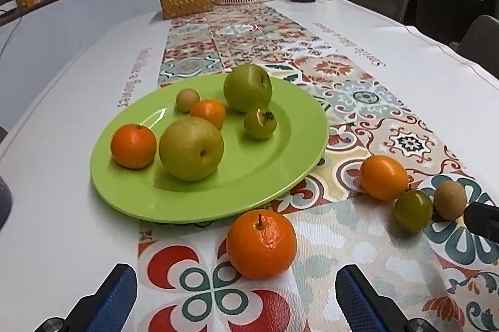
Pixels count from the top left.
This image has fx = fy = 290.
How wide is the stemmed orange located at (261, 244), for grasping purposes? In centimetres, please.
4.0
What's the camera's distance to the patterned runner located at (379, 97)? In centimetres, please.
30.2
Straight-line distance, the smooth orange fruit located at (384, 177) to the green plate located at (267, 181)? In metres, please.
0.084
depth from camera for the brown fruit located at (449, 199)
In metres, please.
0.164
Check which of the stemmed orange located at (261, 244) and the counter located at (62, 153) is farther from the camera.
counter
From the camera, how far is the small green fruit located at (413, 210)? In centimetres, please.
16.2
